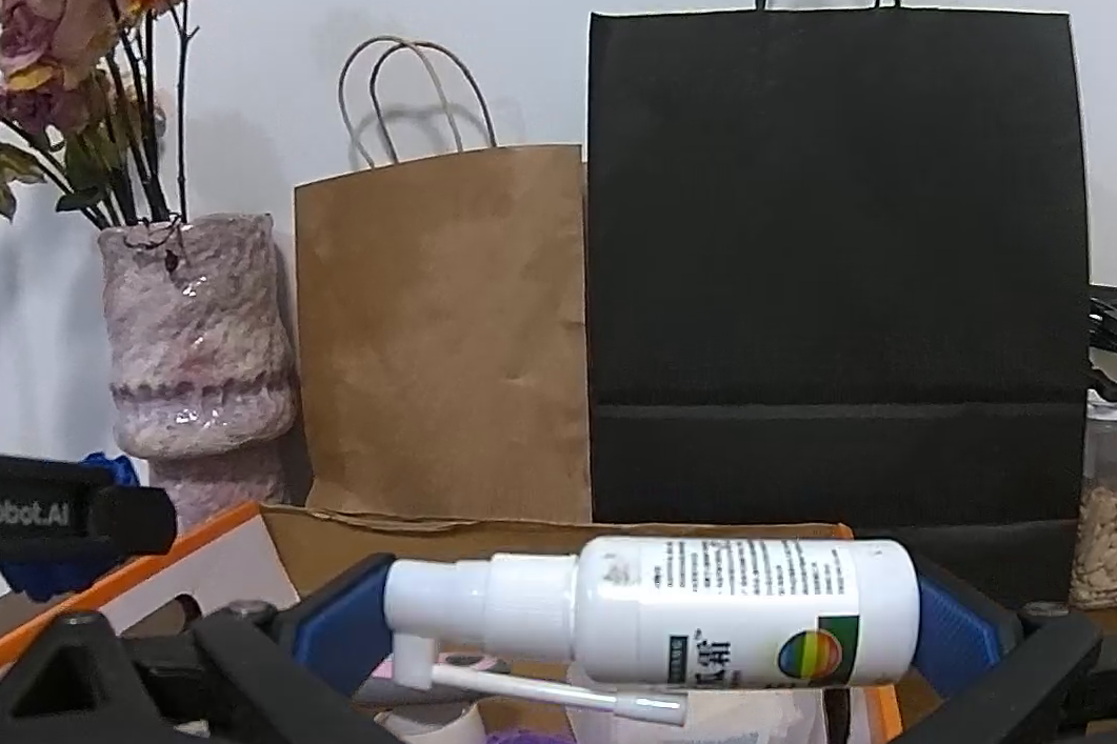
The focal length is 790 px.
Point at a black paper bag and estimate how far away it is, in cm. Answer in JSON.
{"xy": [836, 214], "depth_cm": 36.8}
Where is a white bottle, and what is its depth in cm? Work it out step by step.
Location: (649, 612)
Endpoints: (650, 684), (652, 537)
Size in the image = √((652 − 650)² + (684 − 537)²) = 147 px
Physical size ≈ 2.4 cm
Distance = focal length × physical size ÷ size in the image = 790 × 2.4 ÷ 147 = 12.9 cm
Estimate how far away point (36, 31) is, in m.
0.30
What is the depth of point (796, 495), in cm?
38.7
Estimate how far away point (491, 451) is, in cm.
44.4
